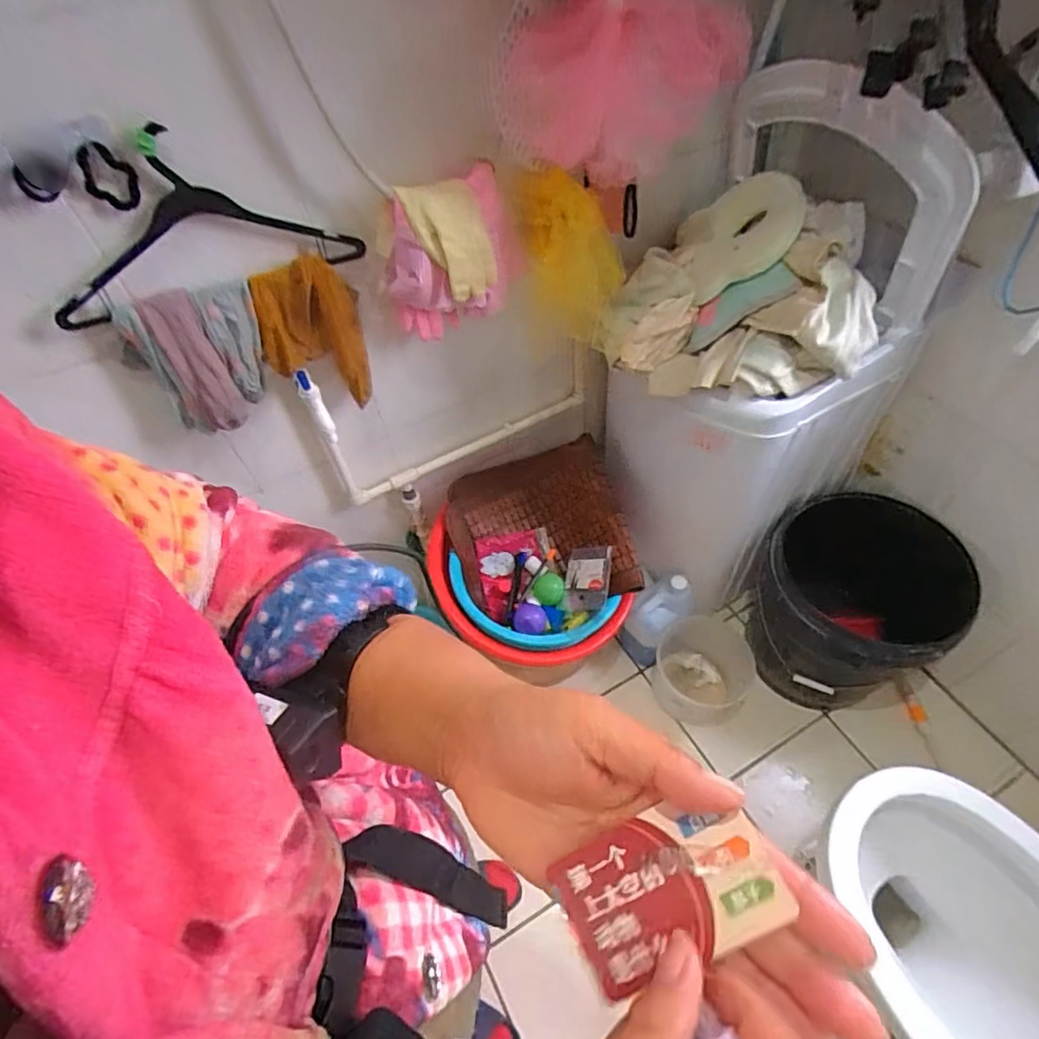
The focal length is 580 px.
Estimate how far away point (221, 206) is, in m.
0.727
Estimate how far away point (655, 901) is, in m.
0.215
